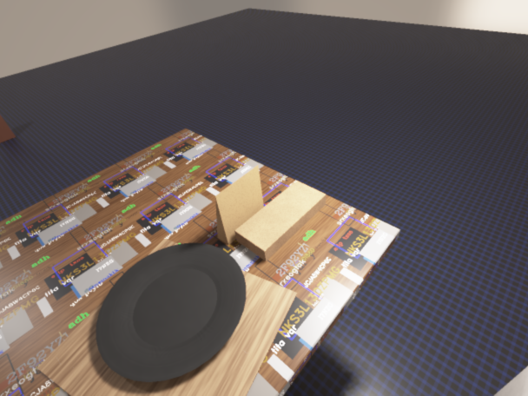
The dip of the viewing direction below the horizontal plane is 41°.
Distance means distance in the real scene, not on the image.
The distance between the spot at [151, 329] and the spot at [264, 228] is 0.254m.
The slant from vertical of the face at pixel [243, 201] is 0°.
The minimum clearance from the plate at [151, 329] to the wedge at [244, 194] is 0.024m.
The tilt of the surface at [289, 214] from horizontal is 0°.
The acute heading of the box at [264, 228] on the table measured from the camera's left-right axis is 47°.
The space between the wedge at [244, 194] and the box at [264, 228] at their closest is 0.006m.
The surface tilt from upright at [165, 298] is 90°.
